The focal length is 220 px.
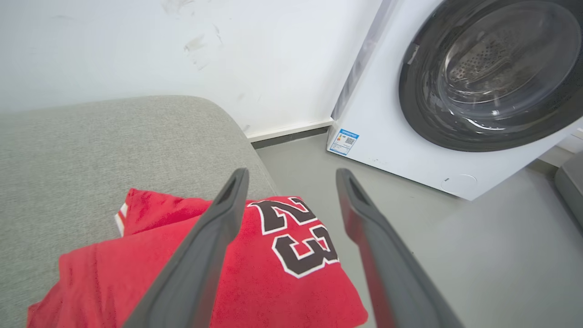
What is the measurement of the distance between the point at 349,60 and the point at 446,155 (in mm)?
450

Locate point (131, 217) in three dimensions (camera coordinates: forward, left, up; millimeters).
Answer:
(187, 136, -48)

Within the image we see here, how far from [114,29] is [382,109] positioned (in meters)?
0.661

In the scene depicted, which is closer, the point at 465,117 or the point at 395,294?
the point at 395,294

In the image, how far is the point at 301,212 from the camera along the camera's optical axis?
0.775ft

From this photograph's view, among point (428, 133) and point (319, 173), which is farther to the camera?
point (319, 173)

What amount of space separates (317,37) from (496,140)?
573mm

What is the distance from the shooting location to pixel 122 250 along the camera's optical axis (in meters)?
0.157

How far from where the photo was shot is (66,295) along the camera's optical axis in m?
0.128

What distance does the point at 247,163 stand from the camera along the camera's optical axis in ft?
1.009

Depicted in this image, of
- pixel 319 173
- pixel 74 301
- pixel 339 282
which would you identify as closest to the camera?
pixel 74 301

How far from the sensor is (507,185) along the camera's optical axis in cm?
105.6

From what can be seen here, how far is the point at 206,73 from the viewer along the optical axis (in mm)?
511

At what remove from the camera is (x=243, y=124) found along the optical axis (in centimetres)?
67.8

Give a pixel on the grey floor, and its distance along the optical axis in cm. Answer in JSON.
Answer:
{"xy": [455, 254], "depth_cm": 74.1}

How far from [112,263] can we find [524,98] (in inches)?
32.82

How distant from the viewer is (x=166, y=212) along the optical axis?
0.639 ft

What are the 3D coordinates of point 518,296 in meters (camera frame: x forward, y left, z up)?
(0.689, -0.755, -0.449)
